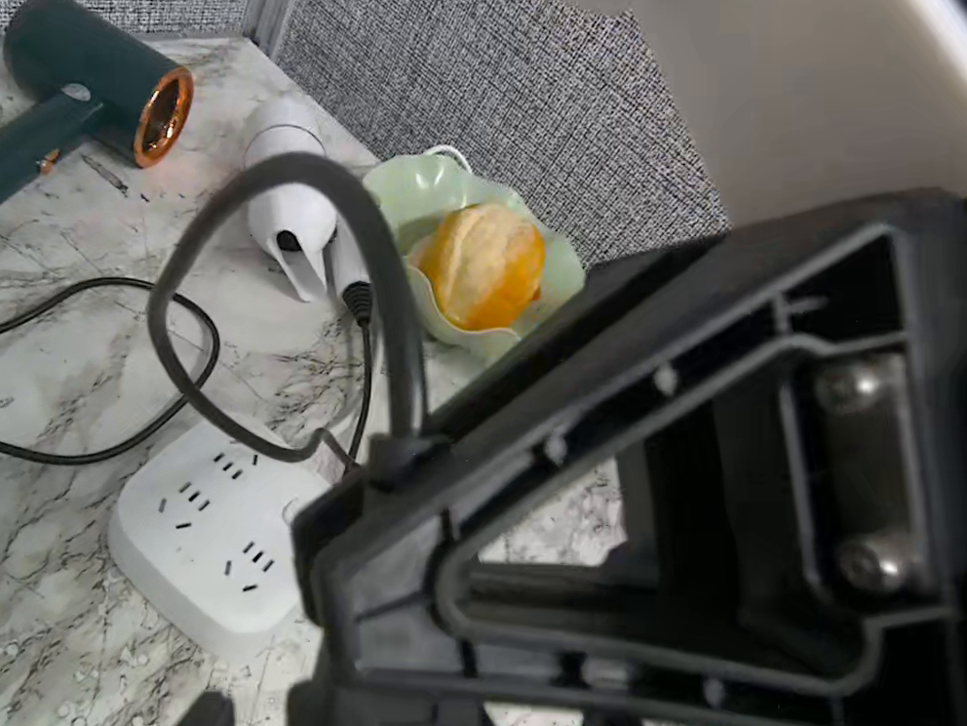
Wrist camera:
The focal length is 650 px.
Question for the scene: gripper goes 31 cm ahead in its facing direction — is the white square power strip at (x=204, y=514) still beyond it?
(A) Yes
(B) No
B
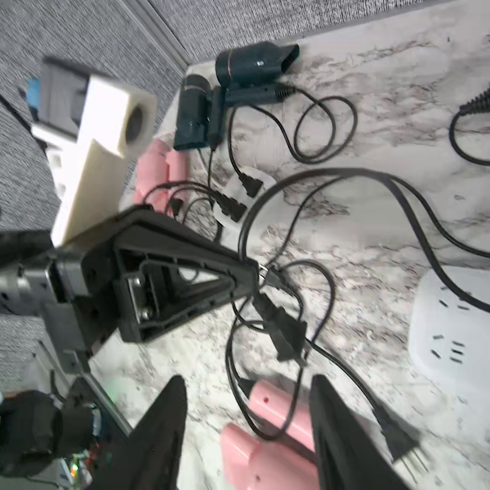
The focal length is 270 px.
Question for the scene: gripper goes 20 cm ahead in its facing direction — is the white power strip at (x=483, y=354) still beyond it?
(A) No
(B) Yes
A
